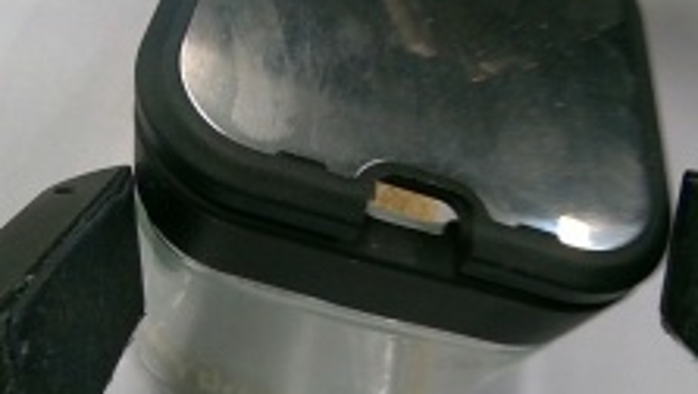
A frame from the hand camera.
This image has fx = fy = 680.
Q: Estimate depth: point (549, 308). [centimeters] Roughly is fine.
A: 9 centimeters from the camera.
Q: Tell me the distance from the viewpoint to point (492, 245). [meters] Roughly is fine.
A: It's roughly 0.08 meters from the lens.
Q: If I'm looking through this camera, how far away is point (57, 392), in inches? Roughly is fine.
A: Its depth is about 3 inches.
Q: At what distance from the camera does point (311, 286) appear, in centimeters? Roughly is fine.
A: Its depth is about 9 centimeters.
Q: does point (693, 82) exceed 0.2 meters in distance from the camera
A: Yes
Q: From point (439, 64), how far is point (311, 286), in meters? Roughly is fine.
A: Estimated: 0.04 meters.
